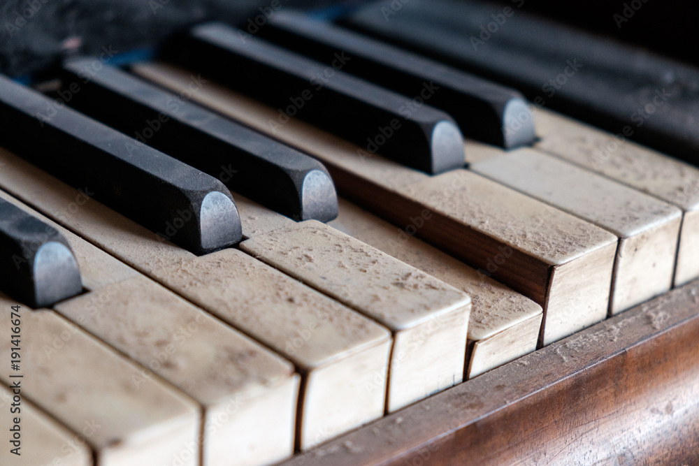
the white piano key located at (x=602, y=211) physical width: 26 millimeters.
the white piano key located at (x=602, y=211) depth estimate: 256 millimeters.
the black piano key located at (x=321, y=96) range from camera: 288 millimeters.
